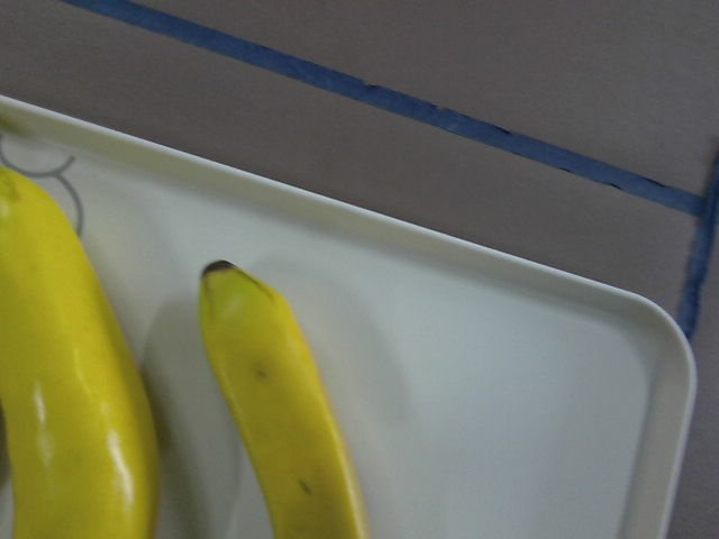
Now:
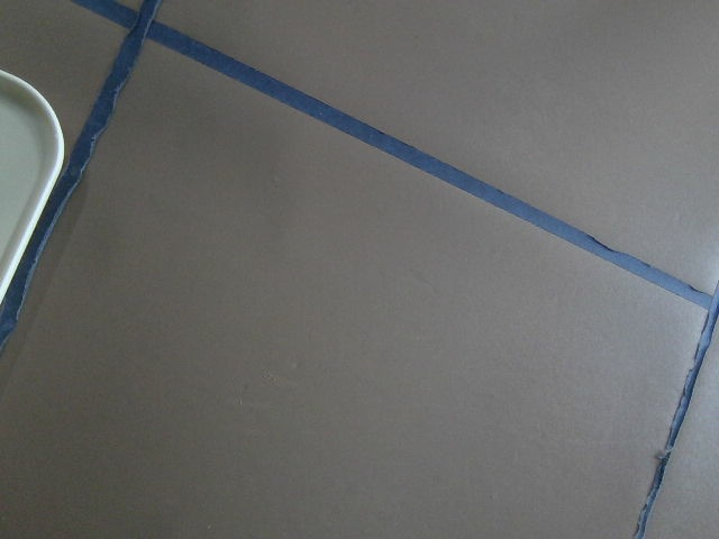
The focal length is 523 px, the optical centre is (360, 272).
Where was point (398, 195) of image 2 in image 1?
out of view
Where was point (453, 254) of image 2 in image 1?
out of view
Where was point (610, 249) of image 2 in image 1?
out of view
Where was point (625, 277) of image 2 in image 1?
out of view
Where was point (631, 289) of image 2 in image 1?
out of view
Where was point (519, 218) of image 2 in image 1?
out of view
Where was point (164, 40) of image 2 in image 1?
[609, 178]
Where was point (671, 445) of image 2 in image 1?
out of view
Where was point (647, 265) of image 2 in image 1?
out of view
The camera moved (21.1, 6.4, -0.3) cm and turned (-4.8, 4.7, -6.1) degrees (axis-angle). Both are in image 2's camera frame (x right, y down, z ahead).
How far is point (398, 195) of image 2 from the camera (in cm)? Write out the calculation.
Same point in image 1: out of view, so can't triangulate
Depth by eye ≈ 30.4 cm
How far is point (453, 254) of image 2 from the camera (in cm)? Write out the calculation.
Same point in image 1: out of view, so can't triangulate
Depth by eye ≈ 31.3 cm
